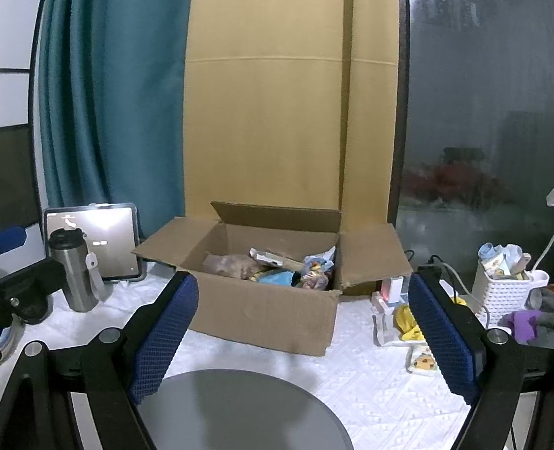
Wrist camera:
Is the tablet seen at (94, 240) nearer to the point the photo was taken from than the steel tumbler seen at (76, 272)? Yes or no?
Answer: no
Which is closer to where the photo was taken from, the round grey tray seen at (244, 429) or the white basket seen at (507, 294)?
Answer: the round grey tray
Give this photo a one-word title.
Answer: Unpacking
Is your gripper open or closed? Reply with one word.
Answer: Open
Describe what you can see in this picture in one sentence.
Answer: Between two dark gripper fingers, an open cardboard box holding assorted packages sits on a white surface behind a round grey shape, with a metal tumbler and a silver tablet-like device to the left, a white basket and small items to the right, and a teal curtain behind.
